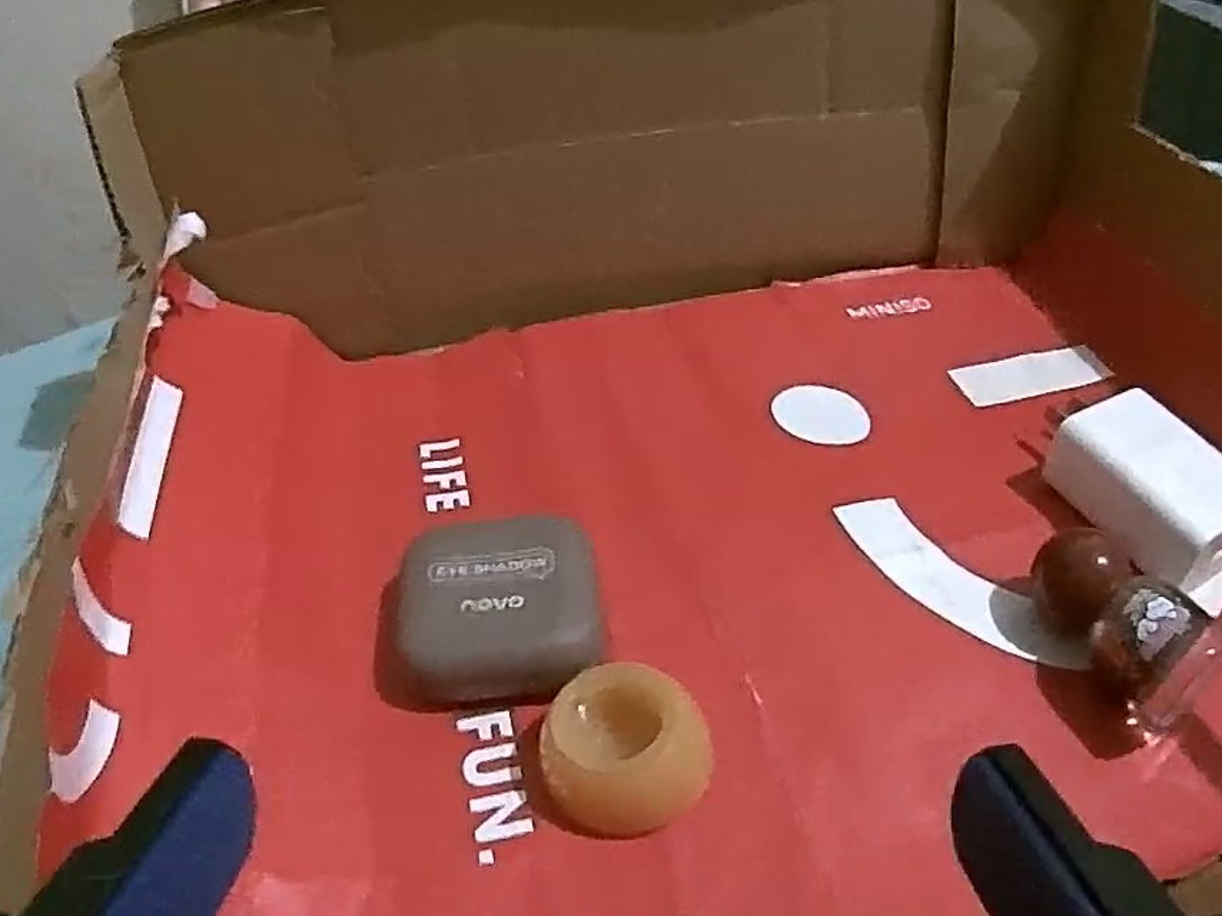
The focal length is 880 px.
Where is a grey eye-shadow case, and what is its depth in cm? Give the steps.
Location: (492, 603)
Edge pixels: (381, 624), (599, 603)
Size in the image = sqrt((599 - 381)**2 + (624 - 603)**2) = 219 px
True size ~ 5.2 cm
Depth = focal length * true size / size in the image = 880 * 5.2 / 219 = 20.9 cm
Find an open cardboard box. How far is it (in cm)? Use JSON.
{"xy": [647, 63], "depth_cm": 26.4}
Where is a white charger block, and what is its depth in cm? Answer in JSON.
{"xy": [1155, 483], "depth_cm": 20.7}
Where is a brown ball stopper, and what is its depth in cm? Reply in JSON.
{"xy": [1078, 570], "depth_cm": 19.3}
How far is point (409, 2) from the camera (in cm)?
23.4
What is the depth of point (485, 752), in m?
0.194
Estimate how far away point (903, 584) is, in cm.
22.0
